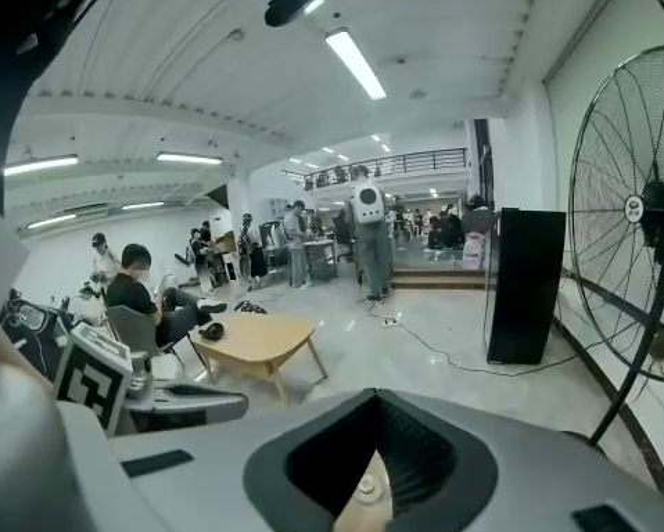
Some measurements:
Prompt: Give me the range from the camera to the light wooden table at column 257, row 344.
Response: approximately 1.223 m

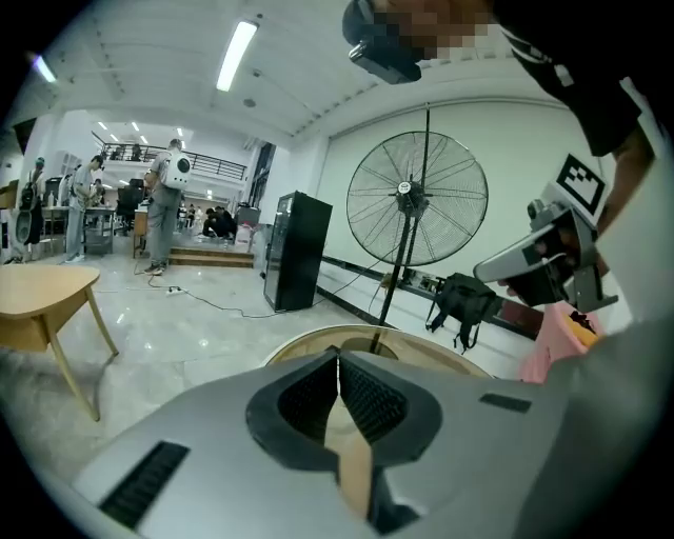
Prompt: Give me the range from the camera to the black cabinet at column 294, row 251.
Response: approximately 1.386 m

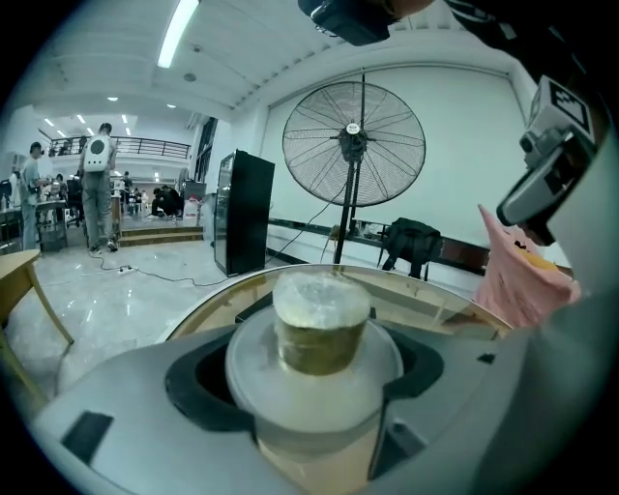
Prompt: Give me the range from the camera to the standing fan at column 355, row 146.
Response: approximately 0.698 m

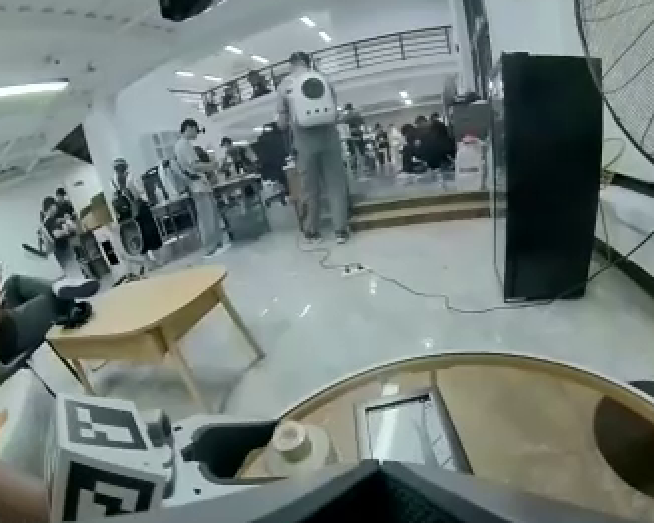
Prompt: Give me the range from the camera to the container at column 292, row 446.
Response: approximately 0.239 m

